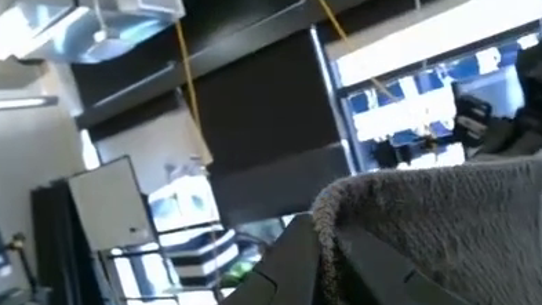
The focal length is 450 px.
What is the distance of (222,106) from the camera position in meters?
3.221

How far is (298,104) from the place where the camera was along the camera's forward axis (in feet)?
9.640

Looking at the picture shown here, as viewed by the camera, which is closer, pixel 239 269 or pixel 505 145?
pixel 505 145

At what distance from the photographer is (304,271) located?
0.074 meters

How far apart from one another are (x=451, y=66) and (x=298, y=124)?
3.272 ft

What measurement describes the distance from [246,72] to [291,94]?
38.8 centimetres

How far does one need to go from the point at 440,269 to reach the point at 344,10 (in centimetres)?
279.5

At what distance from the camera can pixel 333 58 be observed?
109.87 inches

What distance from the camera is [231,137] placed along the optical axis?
3201 mm

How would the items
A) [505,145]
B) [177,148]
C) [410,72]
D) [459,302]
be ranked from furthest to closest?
[177,148]
[410,72]
[505,145]
[459,302]

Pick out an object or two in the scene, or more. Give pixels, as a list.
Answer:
- towel (386, 206)

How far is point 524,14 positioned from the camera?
2.254 meters

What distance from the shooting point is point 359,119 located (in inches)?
107.80

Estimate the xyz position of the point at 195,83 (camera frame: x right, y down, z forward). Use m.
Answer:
(-0.558, -0.508, 3.317)

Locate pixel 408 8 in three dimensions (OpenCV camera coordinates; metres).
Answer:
(0.792, -0.822, 2.552)

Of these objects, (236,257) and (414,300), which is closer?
(414,300)

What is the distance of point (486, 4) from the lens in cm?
234.9

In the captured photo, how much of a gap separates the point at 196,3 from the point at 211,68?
0.500m
